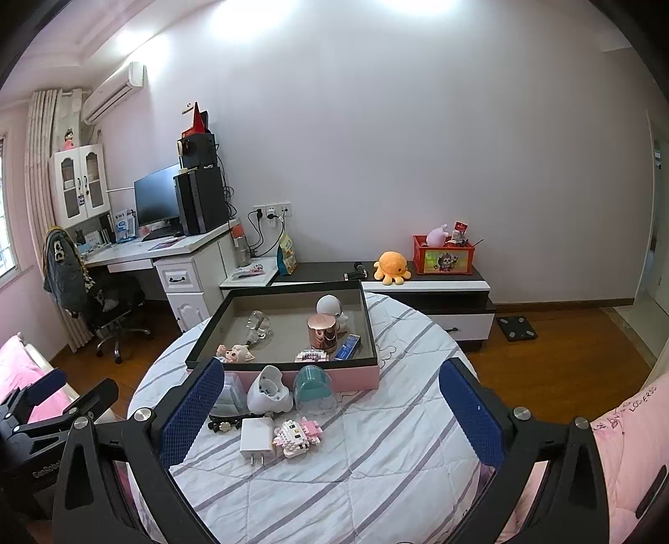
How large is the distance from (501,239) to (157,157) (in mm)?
2502

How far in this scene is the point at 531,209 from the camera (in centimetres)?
124.1

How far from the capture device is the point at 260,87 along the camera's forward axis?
1181 millimetres

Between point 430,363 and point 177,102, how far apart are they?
2.09 m

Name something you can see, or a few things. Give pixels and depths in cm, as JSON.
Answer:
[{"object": "white charger", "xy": [256, 435], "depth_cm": 26.0}, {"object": "tray", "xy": [284, 370], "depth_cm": 32.4}]

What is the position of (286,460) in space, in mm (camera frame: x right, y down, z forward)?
(-50, 199, 246)

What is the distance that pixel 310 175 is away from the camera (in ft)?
4.60

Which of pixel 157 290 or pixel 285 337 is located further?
pixel 157 290

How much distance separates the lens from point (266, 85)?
3.843 feet

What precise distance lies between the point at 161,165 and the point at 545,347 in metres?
2.94

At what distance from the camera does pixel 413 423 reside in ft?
0.90

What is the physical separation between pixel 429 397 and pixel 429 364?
0.217ft

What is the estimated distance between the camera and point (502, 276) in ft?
4.83

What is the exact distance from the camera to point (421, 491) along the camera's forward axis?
0.19 m

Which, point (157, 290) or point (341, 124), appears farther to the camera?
point (157, 290)

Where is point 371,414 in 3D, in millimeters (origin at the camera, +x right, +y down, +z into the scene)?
(53, 162, 297)

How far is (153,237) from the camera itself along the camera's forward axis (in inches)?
59.14

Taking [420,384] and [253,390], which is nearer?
[253,390]
